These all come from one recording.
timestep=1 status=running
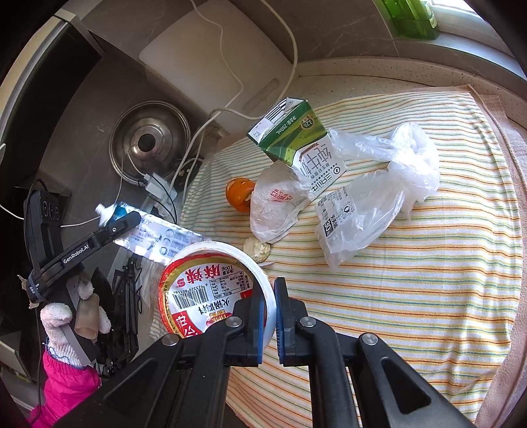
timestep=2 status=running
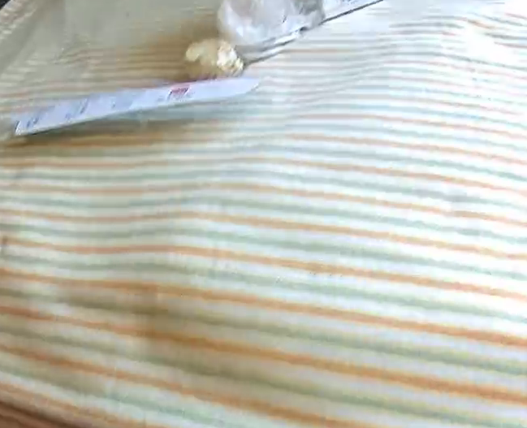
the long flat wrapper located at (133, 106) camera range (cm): 26.1
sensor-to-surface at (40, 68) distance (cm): 34.7
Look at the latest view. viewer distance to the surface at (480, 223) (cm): 19.2
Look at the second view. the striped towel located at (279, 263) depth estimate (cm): 19.2
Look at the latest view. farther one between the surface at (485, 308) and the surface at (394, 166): surface at (394, 166)
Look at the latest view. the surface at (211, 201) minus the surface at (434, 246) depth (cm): 3.4
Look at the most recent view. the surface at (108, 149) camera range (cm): 26.9
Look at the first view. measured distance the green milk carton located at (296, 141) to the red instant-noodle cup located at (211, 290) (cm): 15.4
